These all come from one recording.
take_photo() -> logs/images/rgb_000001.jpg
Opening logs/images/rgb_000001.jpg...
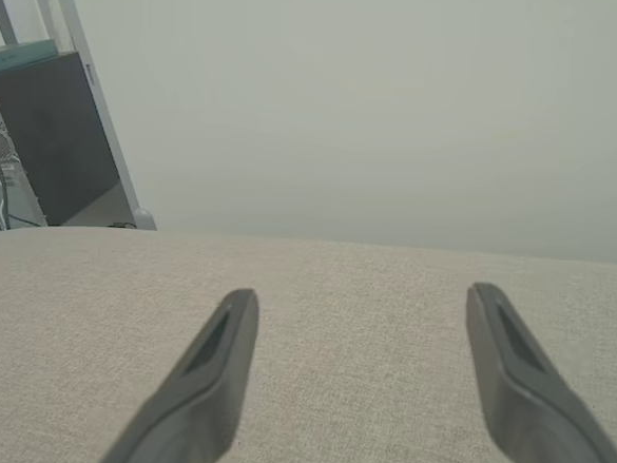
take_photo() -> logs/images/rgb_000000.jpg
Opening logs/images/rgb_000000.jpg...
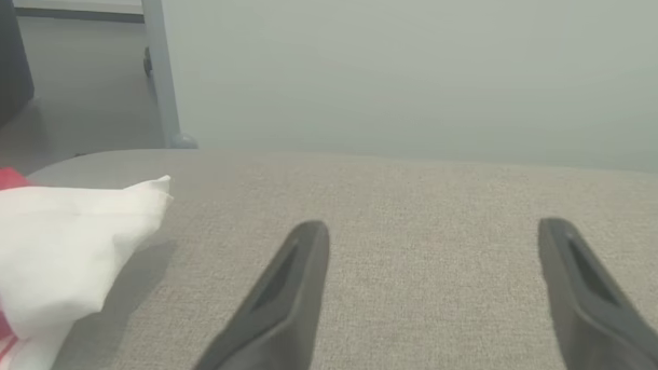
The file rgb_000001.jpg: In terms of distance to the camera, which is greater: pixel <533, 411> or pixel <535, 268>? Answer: Given pixel <533, 411> and pixel <535, 268>, the farther one from the lens is pixel <535, 268>.
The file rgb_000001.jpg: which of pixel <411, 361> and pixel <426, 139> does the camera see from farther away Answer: Looking at pixel <411, 361> and pixel <426, 139>, the one further back is pixel <426, 139>.
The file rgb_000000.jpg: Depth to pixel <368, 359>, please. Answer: Pixel <368, 359> has a depth from the camera of 261 millimeters.
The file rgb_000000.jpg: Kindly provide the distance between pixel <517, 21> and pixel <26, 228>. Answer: Pixel <517, 21> and pixel <26, 228> are 637 millimeters apart.
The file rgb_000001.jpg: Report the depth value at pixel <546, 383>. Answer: The camera is separated from pixel <546, 383> by 75 millimeters.
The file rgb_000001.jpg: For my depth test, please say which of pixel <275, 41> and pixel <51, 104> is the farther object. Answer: When pixel <275, 41> and pixel <51, 104> are compared by camera distance, the farther is pixel <51, 104>.
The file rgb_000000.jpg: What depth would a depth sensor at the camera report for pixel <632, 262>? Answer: Pixel <632, 262> sits 313 millimeters from the camera.
